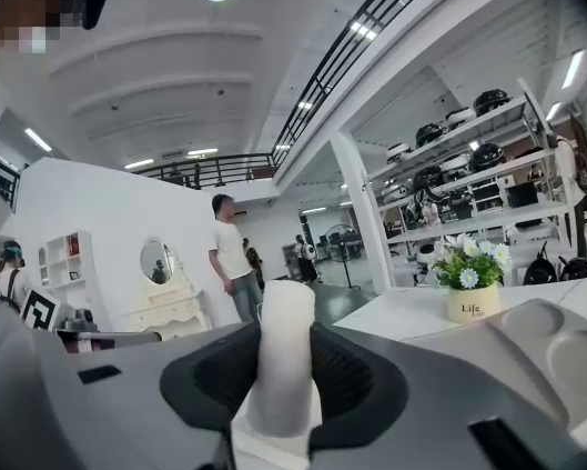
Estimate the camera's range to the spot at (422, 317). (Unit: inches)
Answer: 13.4 in.
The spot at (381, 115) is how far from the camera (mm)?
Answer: 2199 mm.
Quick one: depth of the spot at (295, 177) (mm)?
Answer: 3405 mm.
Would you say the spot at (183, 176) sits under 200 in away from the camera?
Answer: Yes.
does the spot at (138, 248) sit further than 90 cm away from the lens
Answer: Yes.
